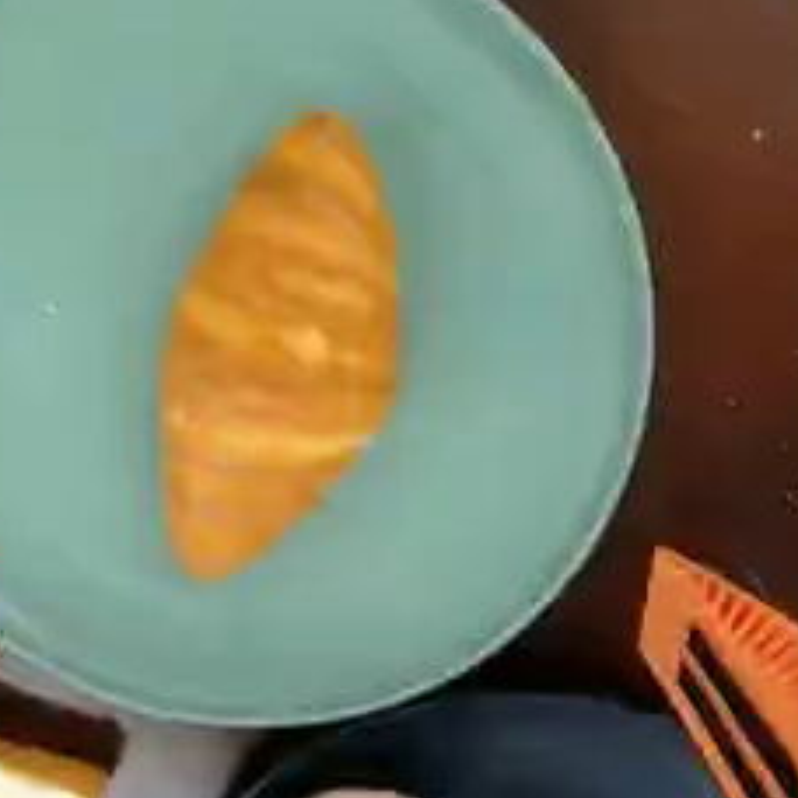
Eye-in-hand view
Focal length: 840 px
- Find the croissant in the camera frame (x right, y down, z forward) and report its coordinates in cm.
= [-0.9, -1.9, 23.1]
